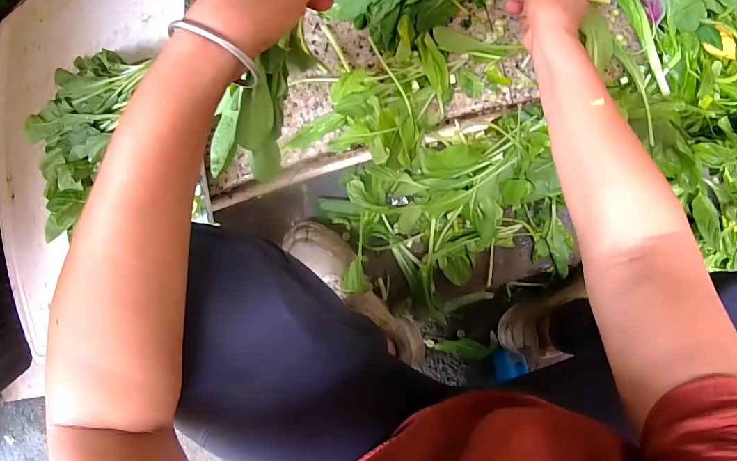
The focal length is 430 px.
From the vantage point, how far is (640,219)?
0.247m

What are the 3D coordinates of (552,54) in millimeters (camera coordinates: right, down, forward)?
(151, -155, 322)

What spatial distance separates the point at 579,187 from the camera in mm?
290

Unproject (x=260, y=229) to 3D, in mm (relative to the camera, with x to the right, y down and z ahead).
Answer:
(-181, -2, 697)

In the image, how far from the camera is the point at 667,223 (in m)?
0.240

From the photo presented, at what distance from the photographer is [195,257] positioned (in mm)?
262

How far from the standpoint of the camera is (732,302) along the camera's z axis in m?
0.284

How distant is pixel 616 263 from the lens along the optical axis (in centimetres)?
25.4

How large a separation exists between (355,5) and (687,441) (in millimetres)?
471

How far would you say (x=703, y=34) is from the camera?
13.42 inches

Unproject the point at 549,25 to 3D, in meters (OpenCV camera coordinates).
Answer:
(0.151, -0.186, 0.327)

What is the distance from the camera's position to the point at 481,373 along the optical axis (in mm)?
712

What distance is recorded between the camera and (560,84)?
0.314 m
